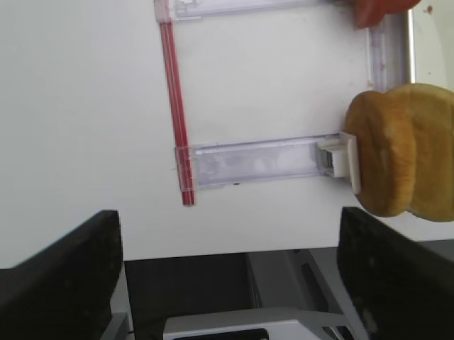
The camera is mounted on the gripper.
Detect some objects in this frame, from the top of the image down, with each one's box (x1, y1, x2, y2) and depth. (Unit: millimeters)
brown bread slice: [387, 84, 454, 222]; 227 mm
brown bread slice: [345, 91, 416, 217]; 213 mm
white plastic clip: [317, 132, 361, 194]; 252 mm
clear plastic strip: [176, 135, 339, 191]; 302 mm

